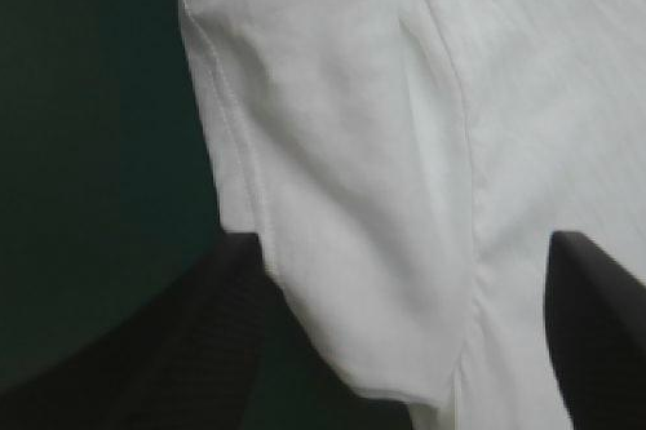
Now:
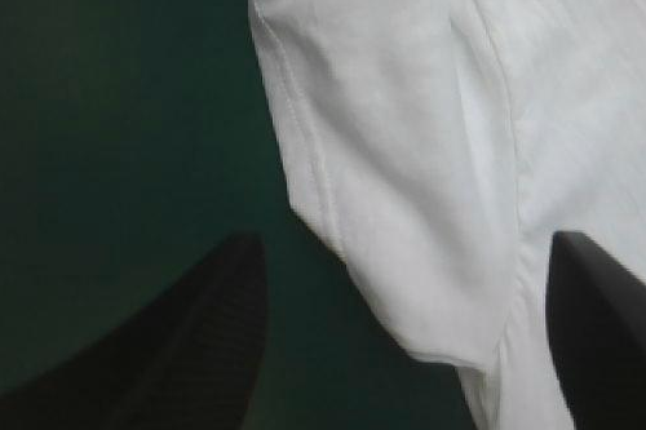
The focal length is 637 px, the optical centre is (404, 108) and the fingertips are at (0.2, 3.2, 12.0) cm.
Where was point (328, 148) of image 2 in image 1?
[265, 160]
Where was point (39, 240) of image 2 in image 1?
out of view
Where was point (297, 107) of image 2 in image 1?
[231, 116]
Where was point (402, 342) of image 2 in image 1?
[345, 377]
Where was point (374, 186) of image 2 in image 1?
[315, 202]
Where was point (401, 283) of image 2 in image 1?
[343, 310]
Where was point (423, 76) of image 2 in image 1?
[369, 80]
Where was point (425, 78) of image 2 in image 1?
[372, 81]
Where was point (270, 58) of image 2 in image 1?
[201, 61]
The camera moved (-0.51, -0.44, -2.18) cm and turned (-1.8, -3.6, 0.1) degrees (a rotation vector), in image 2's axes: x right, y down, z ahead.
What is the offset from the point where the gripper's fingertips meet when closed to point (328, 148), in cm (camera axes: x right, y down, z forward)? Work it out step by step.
In image 1: (265, 160)
Lens distortion: small
With the camera's turn undone = (265, 160) rotated by (1.8, 3.6, -0.1) degrees = (307, 140)
Disparity in x = 307 − 328 = -21 px
Pixels from centre = 307 − 404 = -97 px
Depth = (focal length × move right − pixels from centre × move ahead) / disparity = (637 × (-0.51) − (-97) × (-2.18)) / (-21) = (-324.87 − 211.46) / (-21) = -536.33 / (-21) = 25.5 cm
Right of the camera = (x − centre x) × depth / focal length = (328 − 404) × 25.5 / 637 = -3.0 cm
Down from the camera = (y − centre y) × depth / focal length = (148 − 108) × 25.5 / 637 = 1.6 cm
Offset = (right, down, depth) − fingertips = (-3.0, 1.6, 25.5) − (0.2, 3.2, 12.0) = (-3.2, -1.6, 13.5) cm
Between the fingers? no
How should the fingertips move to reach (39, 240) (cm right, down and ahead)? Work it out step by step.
In image 1: out of view, so can't triangulate
Estimated depth ≈ 25.7 cm
Right of the camera ≈ -14.5 cm
Down from the camera ≈ 5.3 cm
Offset = (right, down, depth) − fingertips = (-14.5, 5.3, 25.7) − (0.2, 3.2, 12.0) = (-14.7, 2.1, 13.7) cm
Between the fingers? no
